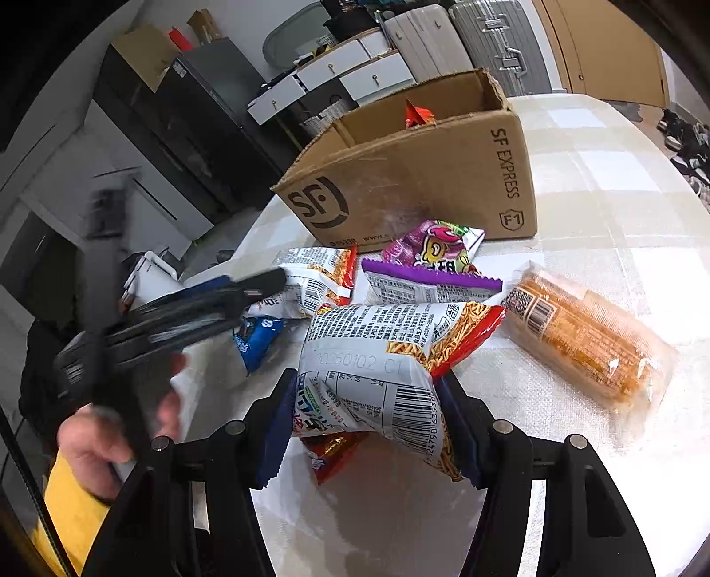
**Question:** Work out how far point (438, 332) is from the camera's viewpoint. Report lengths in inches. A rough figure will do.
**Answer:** About 4 inches.

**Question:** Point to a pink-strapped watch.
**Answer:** Not in frame.

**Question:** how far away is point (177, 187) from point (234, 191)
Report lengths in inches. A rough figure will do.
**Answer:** About 34 inches.

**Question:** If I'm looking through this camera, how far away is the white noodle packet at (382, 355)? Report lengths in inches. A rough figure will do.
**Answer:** About 4 inches.

